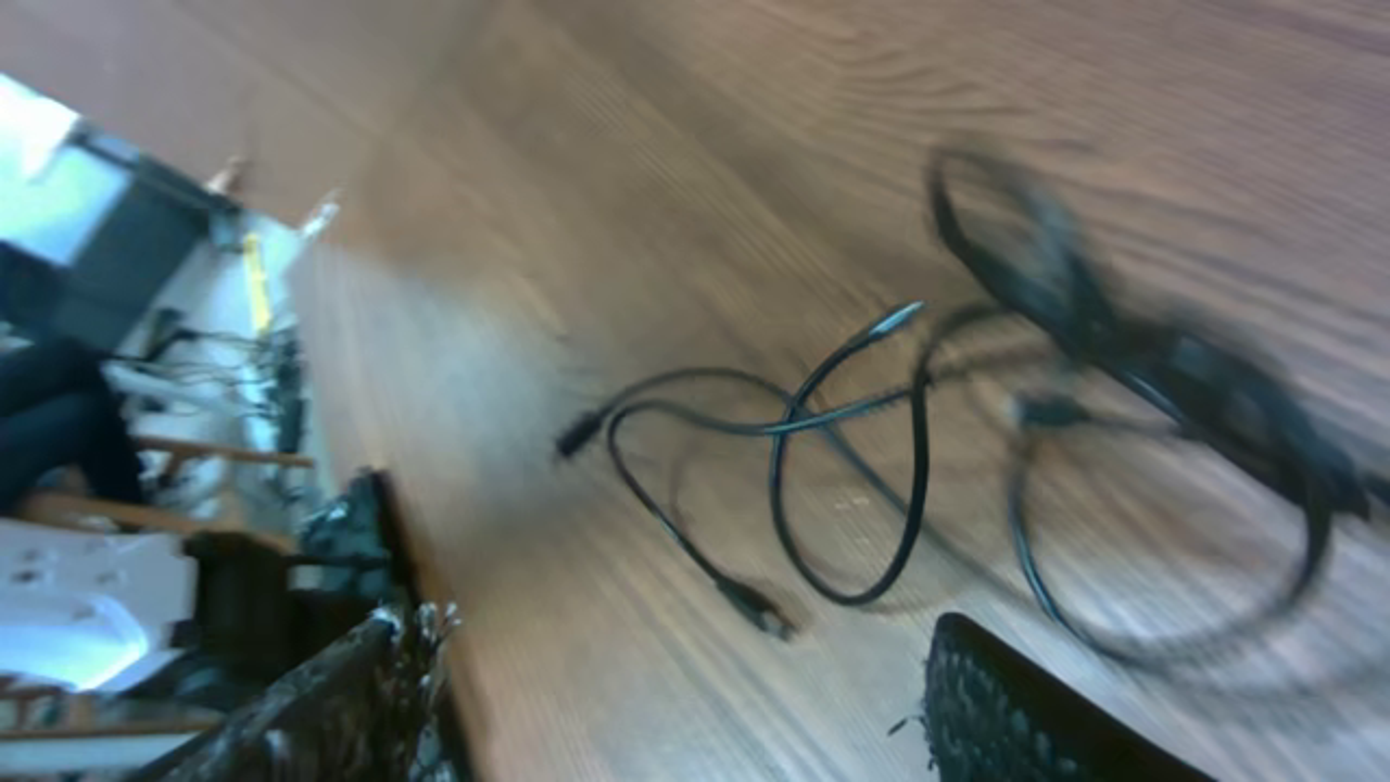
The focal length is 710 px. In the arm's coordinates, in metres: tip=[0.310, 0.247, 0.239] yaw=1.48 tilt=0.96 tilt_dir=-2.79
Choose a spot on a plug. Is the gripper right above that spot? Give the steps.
Plug: pixel (746, 598)
Going straight down, the gripper lands at: (1002, 680)
Error right in the picture ~ -0.120 m
Error up in the picture ~ 0.040 m
Picture right, in the arm's axes = (cos(yaw), sin(yaw)) = (cos(1.48), sin(1.48)) = (0.091, 0.996)
Picture up, in the arm's axes = (-sin(yaw), cos(yaw)) = (-0.996, 0.091)
Move = error right * picture right + error up * picture up = -0.120 * (0.091, 0.996) + 0.040 * (-0.996, 0.091) = (-0.051, -0.116) m
Goal = tip + move = (0.310, 0.247) + (-0.051, -0.116) = (0.259, 0.131) m
Length of the move = sqrt((-0.051)**2 + (-0.116)**2) = 0.127 m
Lined up (within 0.02 m)? 0.127 >= 0.02, so no
